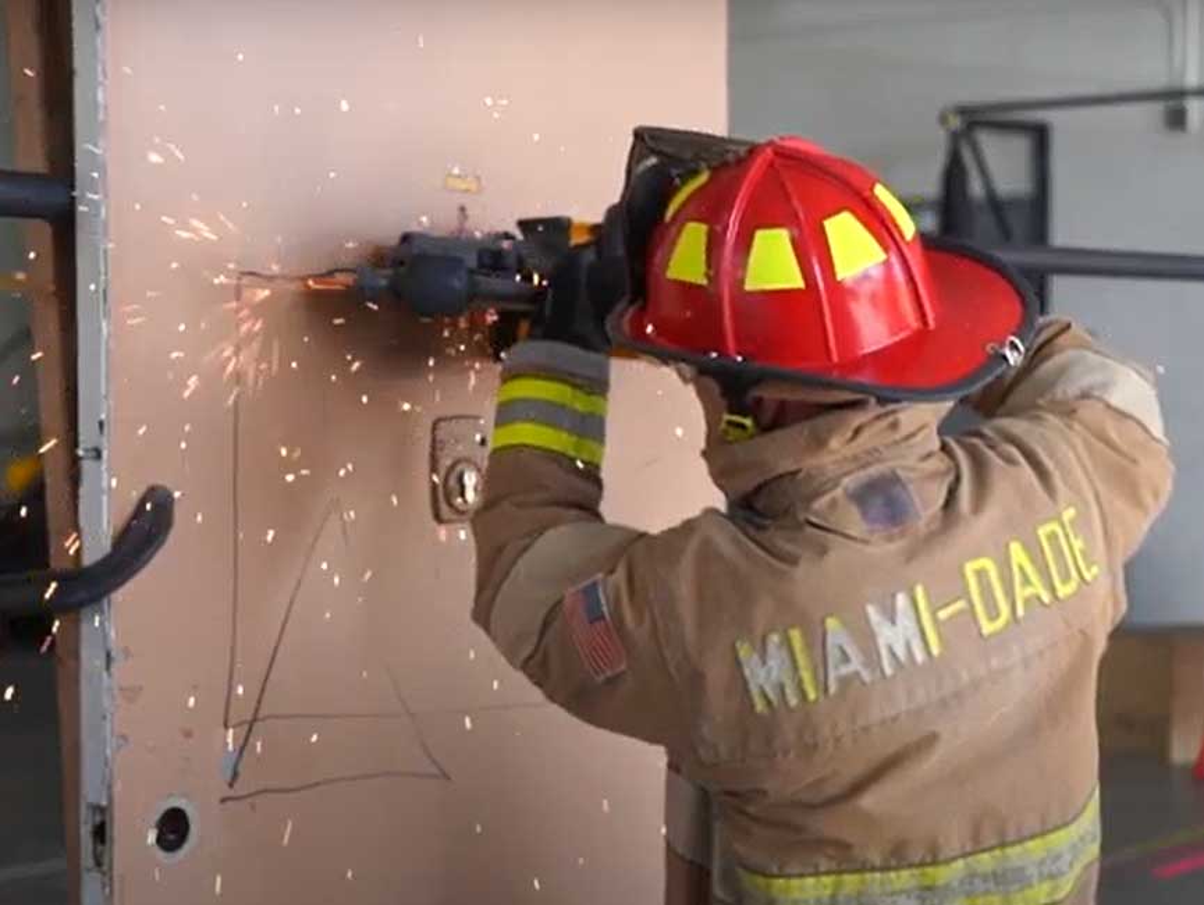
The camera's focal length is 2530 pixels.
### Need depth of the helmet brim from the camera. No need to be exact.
It's about 7 feet away.

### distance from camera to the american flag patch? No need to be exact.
The depth is 6 feet.

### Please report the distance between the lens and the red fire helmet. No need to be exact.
The red fire helmet sits about 7 feet away.

